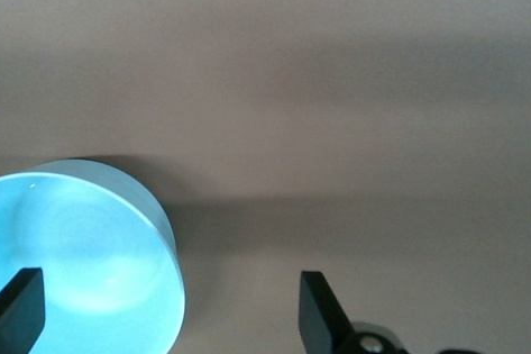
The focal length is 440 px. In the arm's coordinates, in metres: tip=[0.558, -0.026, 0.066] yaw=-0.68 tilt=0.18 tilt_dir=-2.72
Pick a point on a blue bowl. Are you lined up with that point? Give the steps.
Blue bowl: at (62, 282)
Going straight down, the gripper lands at: (193, 201)
Gap right in the image ≈ -0.075 m
Gap up in the image ≈ -0.052 m
Image right, in the arm's axes = (cos(yaw), sin(yaw)) = (cos(-0.68), sin(-0.68)) = (0.778, -0.629)
Image up, in the arm's axes = (-sin(yaw), cos(yaw)) = (0.629, 0.778)
Move = gap right × image right + gap up × image up = -0.075 × (0.778, -0.629) + (-0.052) × (0.629, 0.778) = (-0.091, 0.007) m
Target = tip + move = (0.558, -0.026) + (-0.091, 0.007) = (0.467, -0.019) m
Length of the move = √((-0.091)² + 0.007²) = 0.091 m
Lined up (within 0.02 m)? 0.091 ≥ 0.02, so no
